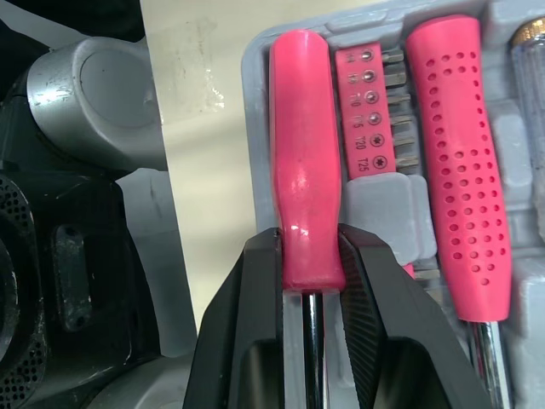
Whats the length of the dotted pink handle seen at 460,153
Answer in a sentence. At its longest, the dotted pink handle seen at 460,153 measures roughly 10.3cm.
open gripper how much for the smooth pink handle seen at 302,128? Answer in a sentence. For the smooth pink handle seen at 302,128, the width is 2.1cm.
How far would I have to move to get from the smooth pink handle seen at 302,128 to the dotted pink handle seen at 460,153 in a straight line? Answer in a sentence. The 3D distance between the smooth pink handle seen at 302,128 and the dotted pink handle seen at 460,153 comes to 5.5cm.
